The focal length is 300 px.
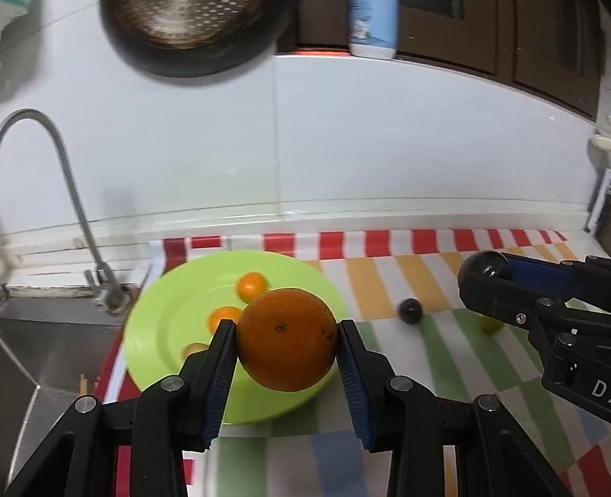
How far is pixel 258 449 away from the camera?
0.189 meters

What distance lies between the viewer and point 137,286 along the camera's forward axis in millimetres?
342

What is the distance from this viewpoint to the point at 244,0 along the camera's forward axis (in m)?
0.210

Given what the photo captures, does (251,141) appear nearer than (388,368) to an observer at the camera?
No

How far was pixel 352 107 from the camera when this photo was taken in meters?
0.329

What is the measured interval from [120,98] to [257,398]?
0.355m

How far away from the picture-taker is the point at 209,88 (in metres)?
0.293

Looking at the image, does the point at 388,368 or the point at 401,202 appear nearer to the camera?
the point at 388,368

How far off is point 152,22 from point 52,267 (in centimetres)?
39.7

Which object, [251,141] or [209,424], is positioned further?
[251,141]

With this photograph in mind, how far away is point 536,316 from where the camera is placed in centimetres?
9.7

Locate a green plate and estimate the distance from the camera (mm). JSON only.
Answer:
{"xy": [172, 310], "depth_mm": 294}

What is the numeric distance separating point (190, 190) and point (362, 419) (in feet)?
1.157

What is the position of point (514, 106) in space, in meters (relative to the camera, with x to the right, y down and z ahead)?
(0.323, -0.214, 0.340)

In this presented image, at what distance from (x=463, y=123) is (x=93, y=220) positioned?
54.8cm

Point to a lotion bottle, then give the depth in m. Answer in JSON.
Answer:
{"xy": [374, 2], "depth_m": 0.259}

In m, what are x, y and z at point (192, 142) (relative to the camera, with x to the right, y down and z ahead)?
(-0.134, -0.128, 0.326)

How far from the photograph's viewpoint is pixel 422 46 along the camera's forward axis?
13.62 inches

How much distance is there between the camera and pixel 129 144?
310 millimetres
